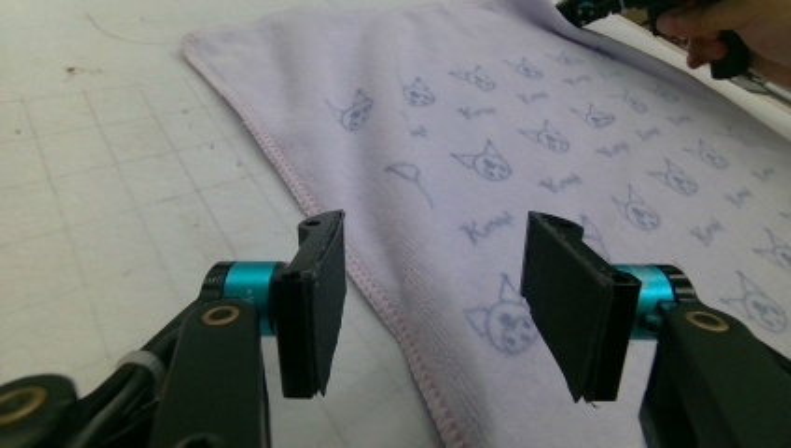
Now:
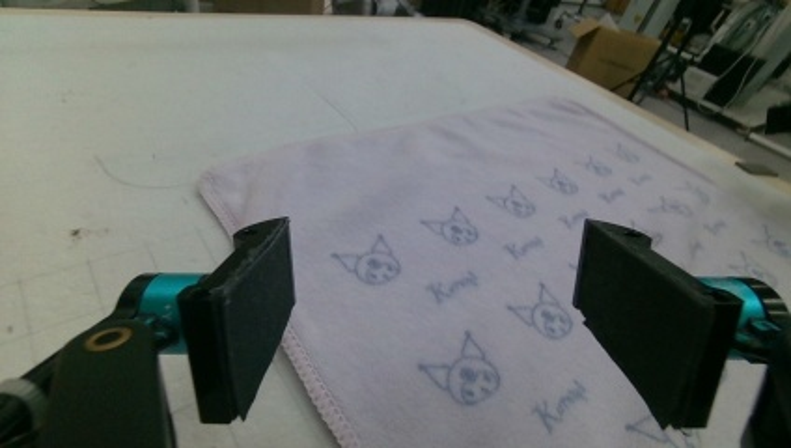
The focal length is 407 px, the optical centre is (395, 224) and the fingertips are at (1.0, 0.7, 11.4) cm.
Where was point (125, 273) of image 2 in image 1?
[120, 102]
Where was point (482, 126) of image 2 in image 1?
[456, 16]
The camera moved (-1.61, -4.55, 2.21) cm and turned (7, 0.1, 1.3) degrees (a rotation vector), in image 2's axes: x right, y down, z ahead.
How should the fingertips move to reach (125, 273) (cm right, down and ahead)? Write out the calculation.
Match in image 1: (120, 102)
Lens distortion: small
Without the rotation = (120, 102) rotated by (-7, -0.1, -1.3) degrees = (124, 160)
Shift in y = 160 - 273 = -113 px
Pixels from centre = 160 - 224 = -64 px
Depth = (focal length × move down - pixels from centre × move ahead) / shift = (407 × (-4.55) - (-64) × 2.21) / (-113) = (-1851.85 - (-141.44)) / (-113) = -1710.41 / (-113) = 15.1 cm
Right of the camera = (x - centre x) × depth / focal length = (125 - 395) × 15.1 / 407 = -10.0 cm
Down from the camera = (y - centre y) × depth / focal length = (273 - 224) × 15.1 / 407 = 1.8 cm
From the fingertips = (right, down, depth) - fingertips = (-10.0, 1.8, 15.1) - (1.0, 0.7, 11.4) = (-11.0, 1.1, 3.7) cm
Between the fingers? no
